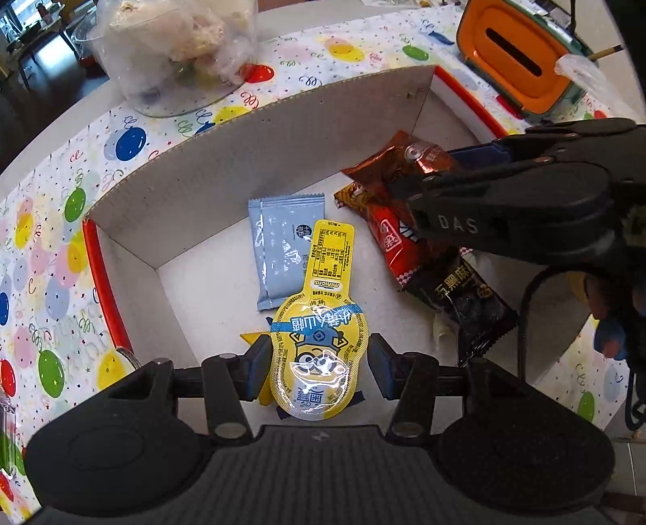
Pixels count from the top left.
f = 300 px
> How much more distant from the viewpoint is pixel x=116, y=139 than pixel x=510, y=189? Round it. Reply in plain English.
The range offset of pixel x=116, y=139 beyond pixel x=510, y=189 is 8 inches.
> Pixel x=363, y=399 is how far from the camera? Round it. Reply in plain English.
Pixel x=363, y=399 sits 9 inches from the camera.
> distance from pixel x=363, y=399 to pixel x=203, y=185? Round it. Reply in plain English.
Going straight from pixel x=363, y=399 to pixel x=203, y=185 covers 8 inches.
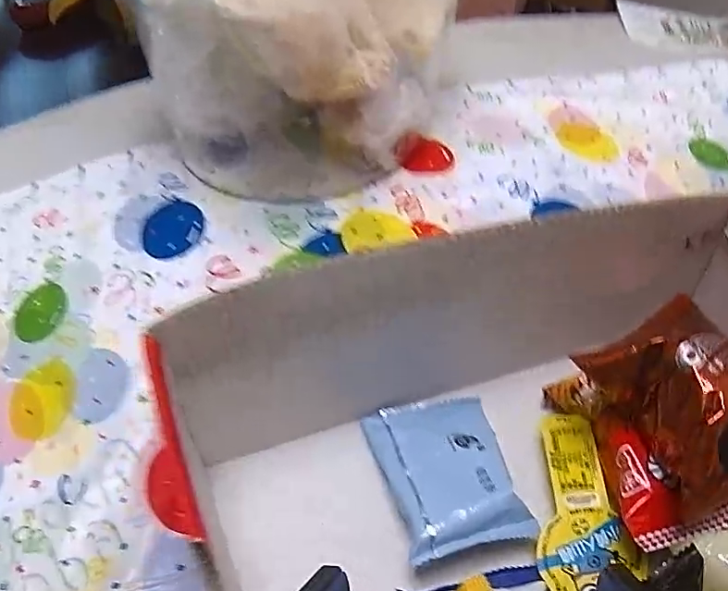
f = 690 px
> How much more distant from the viewpoint is pixel x=10, y=560 than pixel x=178, y=478? Round it. Reply in plain English.
The range offset of pixel x=10, y=560 beyond pixel x=178, y=478 is 3 inches.
> Pixel x=485, y=338 is how far from the camera? Round it. Reply in plain English.
Pixel x=485, y=338 sits 13 inches from the camera.
> distance from pixel x=485, y=338 to pixel x=314, y=486? Round it. Reply in plain English.
Going straight from pixel x=485, y=338 to pixel x=314, y=486 covers 4 inches.
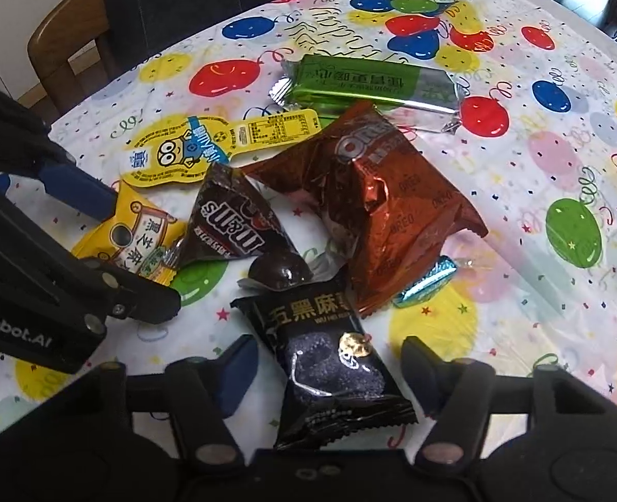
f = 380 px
> How much more distant from the viewpoint is pixel x=521, y=120 than pixel x=396, y=132? Round it. Reply in plain English.
The range offset of pixel x=521, y=120 beyond pixel x=396, y=132 is 3 inches.
> Pixel x=594, y=112 is how far from the camera? Round it. Reply in plain English.
Pixel x=594, y=112 sits 10 inches from the camera.
> distance from pixel x=396, y=132 to pixel x=326, y=108? Round it. Reply in plain English.
Going straight from pixel x=396, y=132 to pixel x=326, y=108 covers 3 inches.
